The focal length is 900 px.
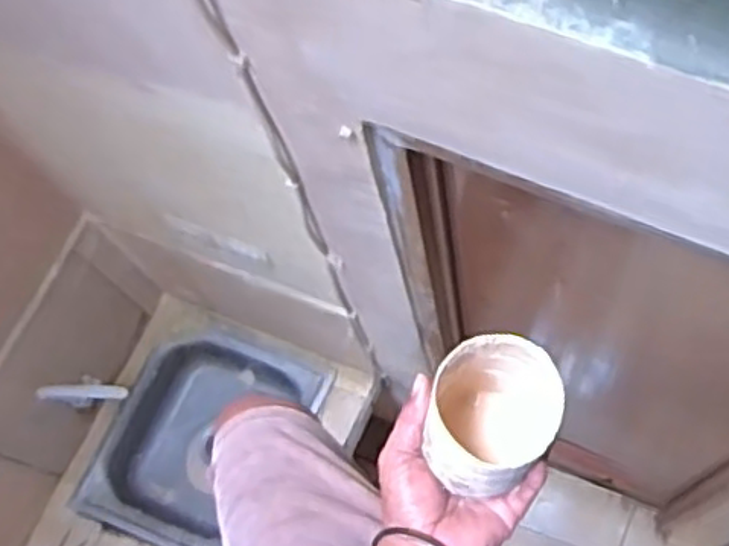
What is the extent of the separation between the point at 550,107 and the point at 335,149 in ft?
1.14

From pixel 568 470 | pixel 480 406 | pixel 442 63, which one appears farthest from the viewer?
pixel 568 470

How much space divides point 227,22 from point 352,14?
16.0cm

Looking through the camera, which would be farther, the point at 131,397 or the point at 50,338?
the point at 131,397

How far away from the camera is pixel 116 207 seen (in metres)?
1.79

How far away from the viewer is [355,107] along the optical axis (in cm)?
94.7

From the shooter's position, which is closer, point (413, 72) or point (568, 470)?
point (413, 72)

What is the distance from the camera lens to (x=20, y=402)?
72.88 inches

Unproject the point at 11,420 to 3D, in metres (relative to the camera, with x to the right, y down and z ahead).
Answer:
(-0.666, 0.290, 1.837)

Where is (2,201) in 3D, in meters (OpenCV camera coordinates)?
(-0.609, -0.114, 1.691)

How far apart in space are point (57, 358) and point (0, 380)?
0.457 ft

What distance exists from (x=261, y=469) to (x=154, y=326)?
1.41m

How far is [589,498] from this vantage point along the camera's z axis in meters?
2.60

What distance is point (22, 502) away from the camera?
1970 millimetres

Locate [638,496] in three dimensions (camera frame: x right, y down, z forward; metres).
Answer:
(0.806, 0.658, 2.521)

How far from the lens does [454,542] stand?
612 millimetres

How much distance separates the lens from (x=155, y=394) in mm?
2156

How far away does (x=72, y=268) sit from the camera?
1840 mm

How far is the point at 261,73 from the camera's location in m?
0.96

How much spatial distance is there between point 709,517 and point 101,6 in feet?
6.80

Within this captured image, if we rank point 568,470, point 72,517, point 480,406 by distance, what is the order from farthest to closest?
point 568,470
point 72,517
point 480,406

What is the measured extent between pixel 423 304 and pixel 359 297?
214 mm

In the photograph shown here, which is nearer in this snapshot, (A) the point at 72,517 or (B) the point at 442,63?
(B) the point at 442,63
